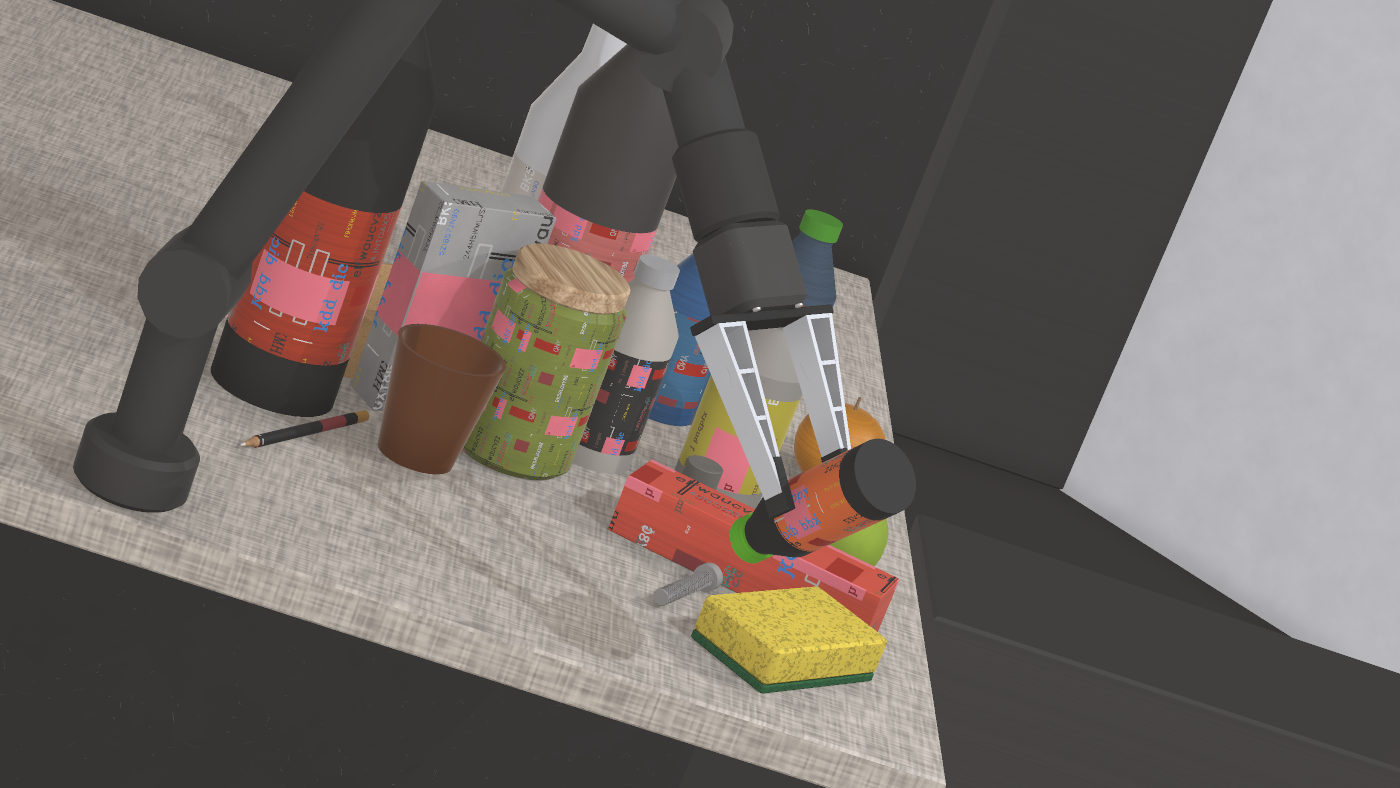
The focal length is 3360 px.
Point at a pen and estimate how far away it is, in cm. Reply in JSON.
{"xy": [307, 429], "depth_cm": 225.6}
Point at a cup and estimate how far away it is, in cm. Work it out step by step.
Pixel: (435, 396)
Edge pixels: (396, 462), (460, 333)
Span in pixels = √((460 − 396)² + (462 − 333)²) = 144 px
True span ≈ 10.3 cm
Distance from the camera = focal length × true span ÷ span in pixels = 3360 × 10.3 ÷ 144 = 240.3 cm
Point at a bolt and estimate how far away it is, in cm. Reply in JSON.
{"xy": [690, 584], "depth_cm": 222.5}
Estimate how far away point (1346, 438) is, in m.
4.945
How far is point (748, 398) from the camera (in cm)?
202.6
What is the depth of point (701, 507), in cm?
227.4
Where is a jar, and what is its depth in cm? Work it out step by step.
Pixel: (547, 359)
Edge pixels: (502, 472), (580, 252)
Span in pixels = √((580 − 502)² + (472 − 252)²) = 233 px
True span ≈ 16.1 cm
Distance from the camera = focal length × true span ÷ span in pixels = 3360 × 16.1 ÷ 233 = 232.2 cm
